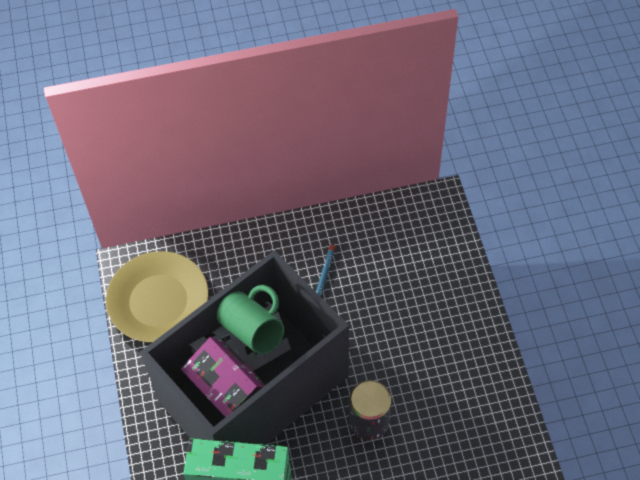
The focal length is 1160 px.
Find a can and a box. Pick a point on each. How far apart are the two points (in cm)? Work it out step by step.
Can: pixel (369, 409), depth ≈ 204.2 cm
Box: pixel (222, 376), depth ≈ 197.9 cm
Gap in the image plane ≈ 26.1 cm
Depth gap = 204.2 − 197.9 = 6.3 cm
Distance = √(gap in the image plane² + depth gap²) = √(26.1² + 6.3²) = 26.8 cm
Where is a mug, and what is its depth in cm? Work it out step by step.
Pixel: (252, 320)
Edges: (231, 294), (282, 336)
Apparent span = √((282 − 231)² + (336 − 294)²) = 66 px
Actual span ≈ 11.6 cm
Depth = focal length × actual span ÷ apparent span = 1160 × 11.6 ÷ 66 = 203.9 cm
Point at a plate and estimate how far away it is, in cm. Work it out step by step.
Pixel: (154, 294)
Edges: (112, 322), (192, 262)
Apparent span = √((192 − 112)² + (322 − 262)²) = 100 px
Actual span ≈ 19.6 cm
Depth = focal length × actual span ÷ apparent span = 1160 × 19.6 ÷ 100 = 227.4 cm
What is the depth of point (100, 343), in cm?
300.4
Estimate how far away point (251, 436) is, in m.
2.044
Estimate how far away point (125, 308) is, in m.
2.267
